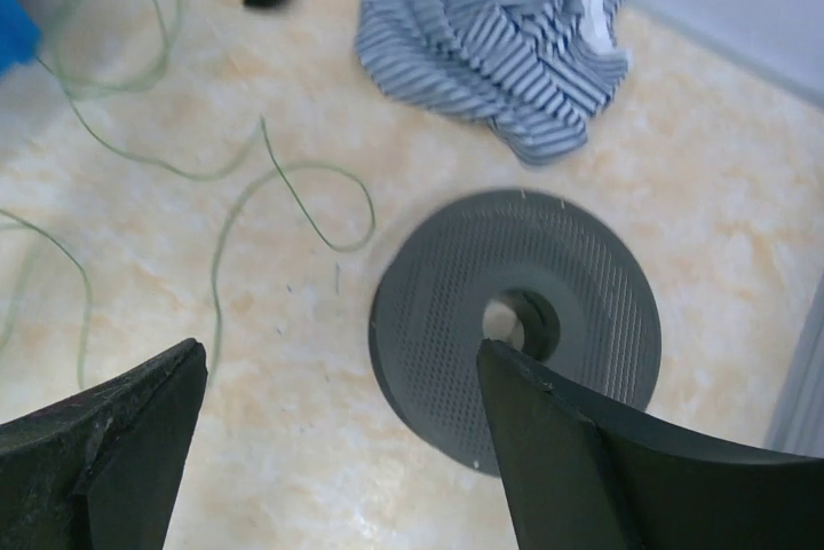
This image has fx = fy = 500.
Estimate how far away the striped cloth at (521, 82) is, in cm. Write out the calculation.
Physical span ≈ 20.5 cm
Endpoints: (377, 82), (619, 82)
Apparent span = 619 - 377 = 242 px
Distance = focal length * physical span / apparent span = 500 * 20.5 / 242 = 42.4 cm
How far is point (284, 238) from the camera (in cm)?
40.4
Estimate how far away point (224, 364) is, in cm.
38.2
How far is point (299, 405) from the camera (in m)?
0.381
